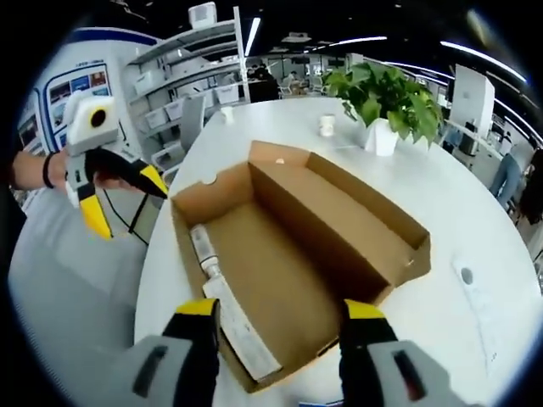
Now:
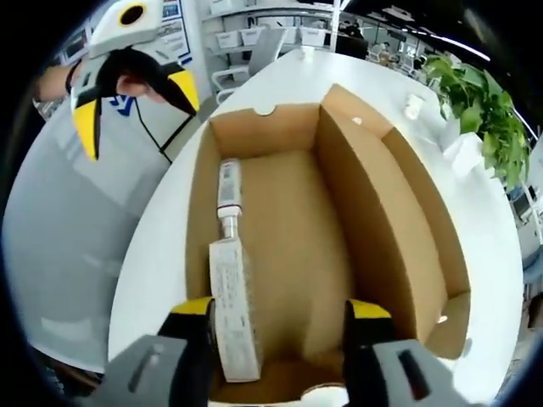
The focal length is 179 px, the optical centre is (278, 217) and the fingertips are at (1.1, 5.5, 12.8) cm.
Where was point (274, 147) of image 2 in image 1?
[226, 206]
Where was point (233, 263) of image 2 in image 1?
[223, 291]
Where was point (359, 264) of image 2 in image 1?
[326, 265]
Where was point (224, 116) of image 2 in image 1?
[182, 193]
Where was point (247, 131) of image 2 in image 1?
[202, 200]
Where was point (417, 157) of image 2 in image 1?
[337, 166]
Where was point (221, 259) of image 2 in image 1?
[214, 291]
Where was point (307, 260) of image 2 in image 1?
[284, 277]
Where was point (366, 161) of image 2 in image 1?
[296, 192]
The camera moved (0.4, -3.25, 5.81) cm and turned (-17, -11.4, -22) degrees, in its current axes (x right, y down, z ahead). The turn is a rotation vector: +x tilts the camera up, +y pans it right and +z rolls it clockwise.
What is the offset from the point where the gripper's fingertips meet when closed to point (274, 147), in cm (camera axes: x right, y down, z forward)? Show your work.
Same point in image 1: (226, 206)
Lens distortion: small
With the camera's turn undone = (226, 206) rotated by (17, 11.4, 22) degrees = (278, 139)
Shift in y = 139 - 147 = -8 px, too small to triangulate
Depth by eye ≈ 25.7 cm
Right of the camera ≈ -0.6 cm
Down from the camera ≈ -10.6 cm
Offset = (right, down, depth) - fingertips = (-0.6, -10.6, 25.7) - (1.1, 5.5, 12.8) = (-1.7, -16.1, 12.9) cm
Would closing now pinch that exact spot? no
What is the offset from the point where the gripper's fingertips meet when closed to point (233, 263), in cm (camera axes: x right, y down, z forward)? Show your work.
Same point in image 1: (223, 291)
Lens distortion: small
With the camera's turn undone = (223, 291) rotated by (17, 11.4, 22) degrees = (250, 217)
Shift in y = 217 - 263 = -46 px
Pixels from centre = 217 - 217 = 0 px
Depth = (focal length · move down - pixels from centre · move ahead) / shift = (179 · (-3.25) - 0 · 5.81) / (-46) = (-581.75 - 0) / (-46) = -581.75 / (-46) = 12.6 cm
Right of the camera ≈ -3.3 cm
Down from the camera ≈ 3.4 cm
Offset = (right, down, depth) - fingertips = (-3.3, 3.4, 12.6) - (1.1, 5.5, 12.8) = (-4.4, -2.1, -0.2) cm
Would closing now pinch that exact spot? no
